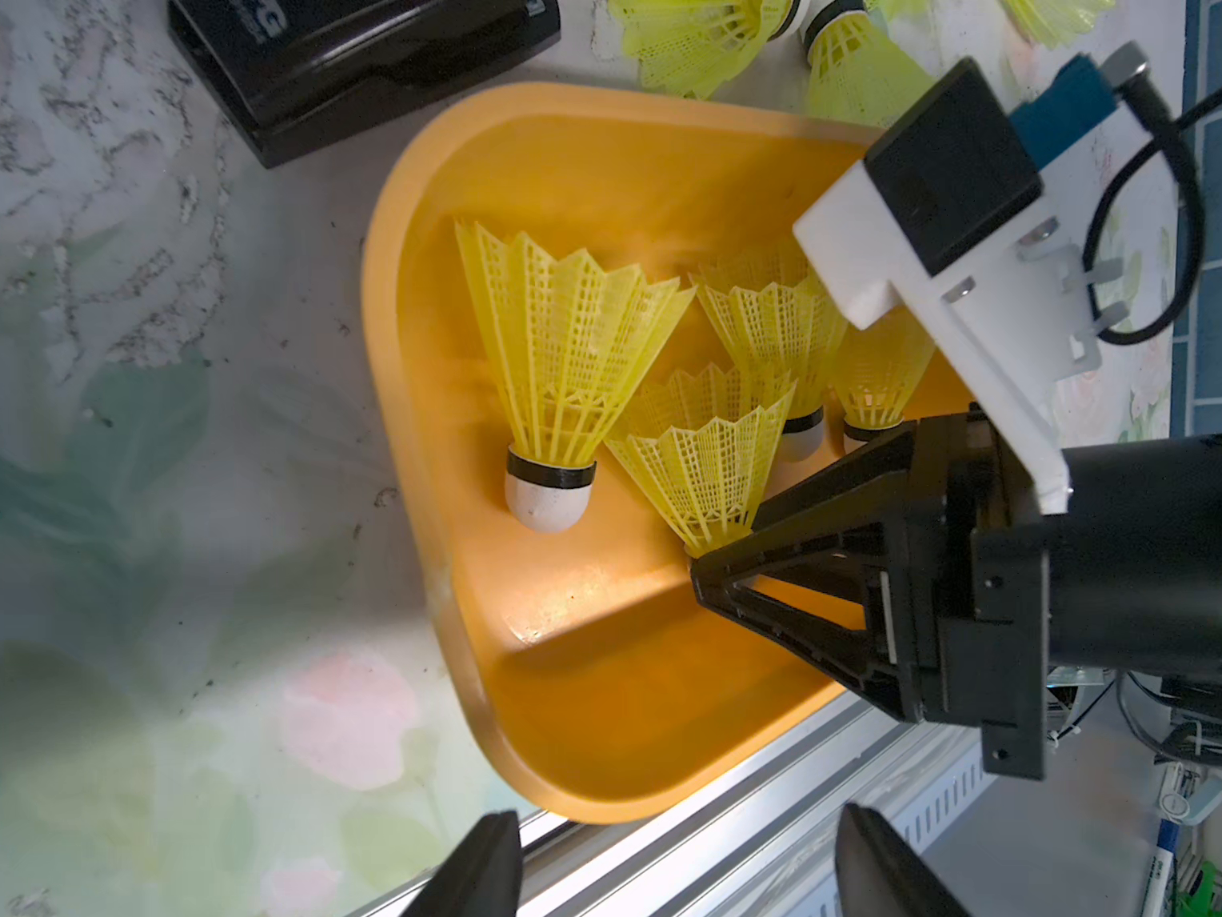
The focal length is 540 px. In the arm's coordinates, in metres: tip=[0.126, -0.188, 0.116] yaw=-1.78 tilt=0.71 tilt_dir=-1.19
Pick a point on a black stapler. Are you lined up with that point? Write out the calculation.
Black stapler: pixel (313, 71)
Where the gripper would land if lowered vertically: (497, 651)
Gap right in the image ≈ -0.044 m
Gap up in the image ≈ 0.138 m
Image right, in the arm's axes = (cos(yaw), sin(yaw)) = (cos(-1.78), sin(-1.78)) = (-0.208, -0.978)
Image up, in the arm's axes = (-sin(yaw), cos(yaw)) = (0.978, -0.208)
Move = gap right × image right + gap up × image up = -0.044 × (-0.208, -0.978) + 0.138 × (0.978, -0.208) = (0.144, 0.014) m
Target = tip + move = (0.126, -0.188) + (0.144, 0.014) = (0.270, -0.174) m
Distance to move = √(0.144² + 0.014²) = 0.145 m
Lined up (within 0.02 m)? 0.145 ≥ 0.02, so no
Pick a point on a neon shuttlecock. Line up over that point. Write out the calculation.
Neon shuttlecock: pixel (575, 325)
Where the gripper would land if lowered vertically: (497, 651)
Gap right in the image ≈ 0.008 m
Gap up in the image ≈ 0.091 m
Image right, in the arm's axes = (cos(yaw), sin(yaw)) = (cos(-1.78), sin(-1.78)) = (-0.208, -0.978)
Image up, in the arm's axes = (-sin(yaw), cos(yaw)) = (0.978, -0.208)
Move = gap right × image right + gap up × image up = 0.008 × (-0.208, -0.978) + 0.091 × (0.978, -0.208) = (0.087, -0.027) m
Target = tip + move = (0.126, -0.188) + (0.087, -0.027) = (0.213, -0.215) m
Distance to move = √(0.087² + (-0.027)²) = 0.091 m
Lined up already (within 0.02 m)? 0.091 ≥ 0.02, so no
